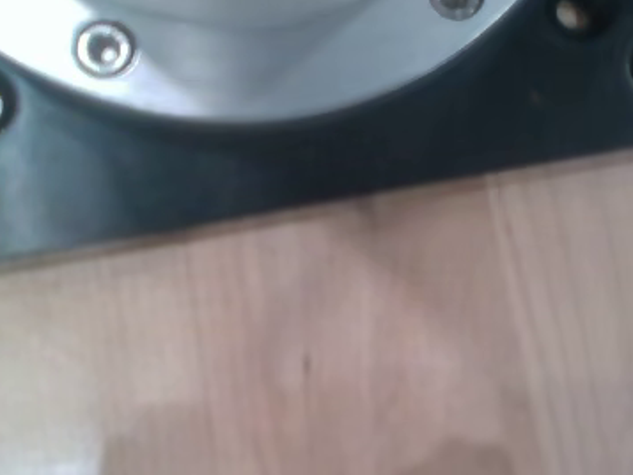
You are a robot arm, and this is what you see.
point <13, 438> observed depth (centimeters): 18
camera-to-point <211, 447> distance (centimeters): 18
camera range to point <493, 311> (centimeters): 19
point <493, 311> ↔ point <438, 435> distance (centimeters): 2
point <172, 96> camera range (centimeters): 17
depth at point <330, 465> (centimeters): 18
depth reading for point <502, 50> (centimeters): 19
